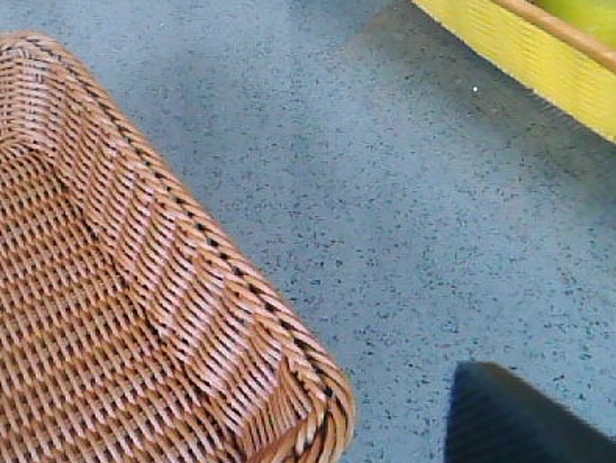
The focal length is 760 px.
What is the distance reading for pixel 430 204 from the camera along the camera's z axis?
0.43 m

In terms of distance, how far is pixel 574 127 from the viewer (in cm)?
47.5

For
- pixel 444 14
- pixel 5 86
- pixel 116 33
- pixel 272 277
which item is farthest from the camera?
pixel 116 33

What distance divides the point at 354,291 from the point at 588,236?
12.6 centimetres

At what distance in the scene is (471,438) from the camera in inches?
4.00

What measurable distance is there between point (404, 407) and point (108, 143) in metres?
0.20

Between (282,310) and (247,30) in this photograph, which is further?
(247,30)

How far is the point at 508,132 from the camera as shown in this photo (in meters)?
0.47

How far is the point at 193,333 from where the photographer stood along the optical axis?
339mm

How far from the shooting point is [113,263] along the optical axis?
1.272ft

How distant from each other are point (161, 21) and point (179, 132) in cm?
13.7

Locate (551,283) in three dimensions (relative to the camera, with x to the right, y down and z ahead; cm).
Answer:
(11.9, 2.6, 39.4)

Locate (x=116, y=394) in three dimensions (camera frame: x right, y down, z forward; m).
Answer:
(-0.085, 0.072, 0.334)

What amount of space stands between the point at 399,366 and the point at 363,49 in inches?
10.34

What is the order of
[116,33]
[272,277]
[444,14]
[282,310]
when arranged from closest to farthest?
[282,310], [272,277], [444,14], [116,33]

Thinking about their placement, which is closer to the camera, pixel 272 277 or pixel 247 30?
pixel 272 277

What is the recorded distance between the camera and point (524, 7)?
438mm

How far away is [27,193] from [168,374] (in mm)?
154

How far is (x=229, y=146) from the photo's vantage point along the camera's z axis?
1.554 ft

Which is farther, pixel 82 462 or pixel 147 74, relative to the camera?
pixel 147 74

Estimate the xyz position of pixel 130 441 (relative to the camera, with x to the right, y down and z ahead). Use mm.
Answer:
(-75, 89, 320)

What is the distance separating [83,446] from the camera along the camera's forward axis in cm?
31.8

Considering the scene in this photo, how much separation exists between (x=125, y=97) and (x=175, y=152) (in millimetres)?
71
